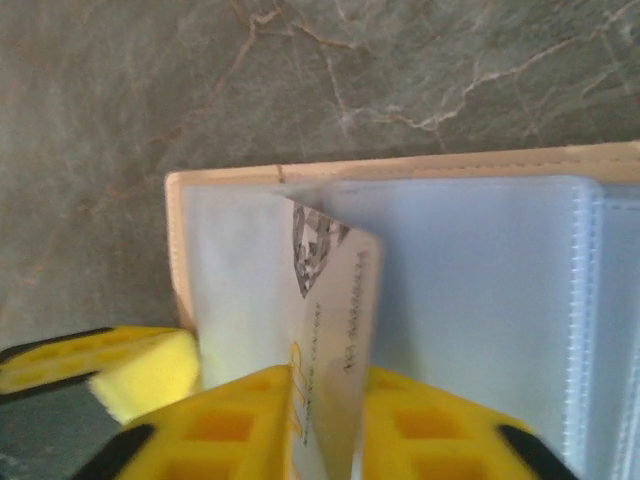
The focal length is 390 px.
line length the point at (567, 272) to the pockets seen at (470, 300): 2.1 centimetres
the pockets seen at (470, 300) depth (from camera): 8.8 centimetres
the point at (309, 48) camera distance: 11.7 centimetres
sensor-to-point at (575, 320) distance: 7.4 centimetres
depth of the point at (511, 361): 8.3 centimetres
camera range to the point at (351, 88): 10.9 centimetres
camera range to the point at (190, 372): 14.7 centimetres
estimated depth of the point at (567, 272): 7.5 centimetres
